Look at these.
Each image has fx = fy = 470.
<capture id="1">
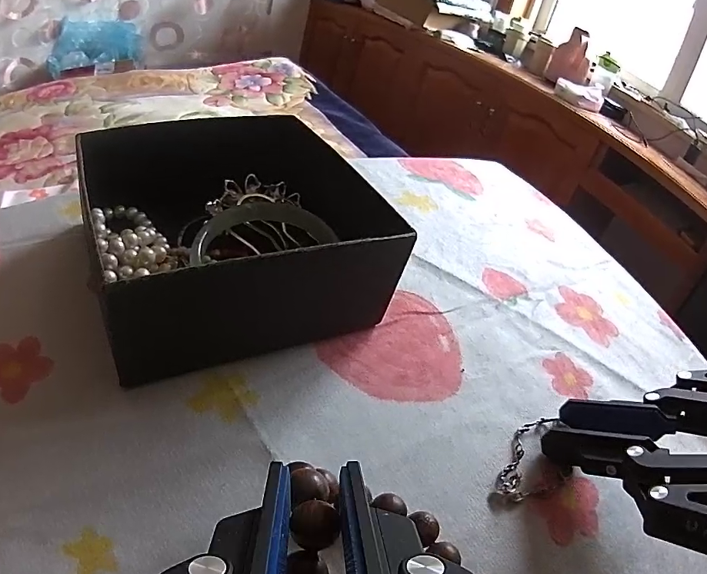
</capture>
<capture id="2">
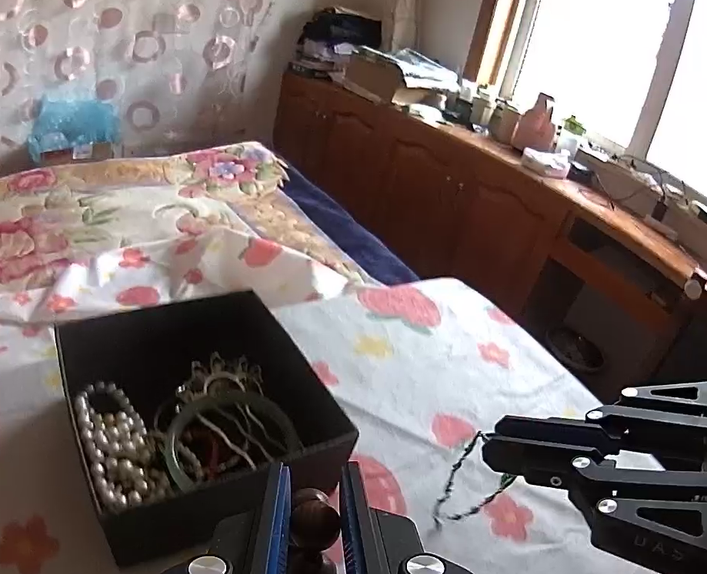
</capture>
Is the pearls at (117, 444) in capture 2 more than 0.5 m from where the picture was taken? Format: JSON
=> {"result": false}
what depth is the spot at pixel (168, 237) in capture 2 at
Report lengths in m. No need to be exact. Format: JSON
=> {"result_m": 1.0}
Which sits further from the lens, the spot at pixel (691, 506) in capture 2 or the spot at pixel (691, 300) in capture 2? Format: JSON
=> {"result": "spot at pixel (691, 300) in capture 2"}
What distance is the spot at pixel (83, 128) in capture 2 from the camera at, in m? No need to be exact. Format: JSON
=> {"result_m": 1.6}
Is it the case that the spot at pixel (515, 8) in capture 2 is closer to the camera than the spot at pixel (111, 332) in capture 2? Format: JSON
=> {"result": false}
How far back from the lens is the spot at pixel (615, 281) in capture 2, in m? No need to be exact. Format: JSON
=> {"result_m": 1.2}
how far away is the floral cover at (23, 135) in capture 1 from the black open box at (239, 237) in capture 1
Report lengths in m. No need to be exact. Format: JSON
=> {"result_m": 1.0}
